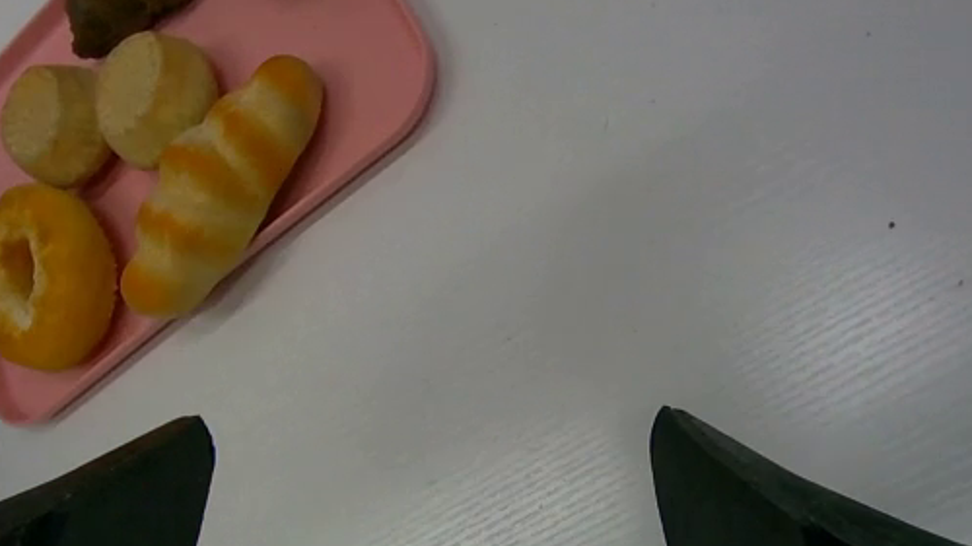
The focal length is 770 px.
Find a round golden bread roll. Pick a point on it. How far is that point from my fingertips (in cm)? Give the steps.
Where the fingertips would meet: at (429, 431), depth ≈ 14.9 cm
Round golden bread roll: at (156, 78), depth ≈ 34.6 cm
Forward = object depth − fingertip depth = 34.6 − 14.9 = 19.7 cm
Right of the fingertips ≈ -13.1 cm
Down from the fingertips ≈ -13.4 cm
Total distance = √(forward² + right² + down²) = √(19.7² + (-13.1)² + (-13.4)²) = 27.2 cm
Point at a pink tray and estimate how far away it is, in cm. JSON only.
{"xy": [333, 10], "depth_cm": 35.5}
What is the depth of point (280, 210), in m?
0.350
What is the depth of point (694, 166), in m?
0.273
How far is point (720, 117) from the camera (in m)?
0.272
